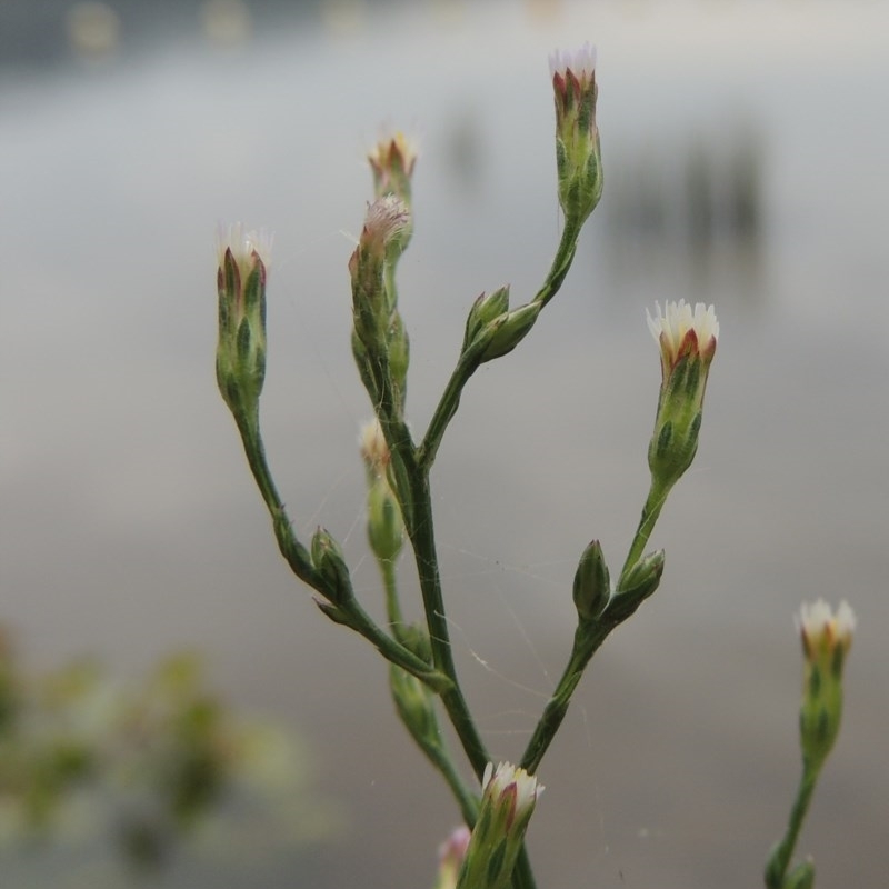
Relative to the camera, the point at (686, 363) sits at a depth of 6.7 centimetres.
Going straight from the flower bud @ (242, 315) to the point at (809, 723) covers 3.6 centimetres.
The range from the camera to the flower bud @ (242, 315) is 6.7 centimetres.
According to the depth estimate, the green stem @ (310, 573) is 6.3 centimetres from the camera.
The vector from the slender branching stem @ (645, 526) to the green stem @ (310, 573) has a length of 1.3 centimetres.
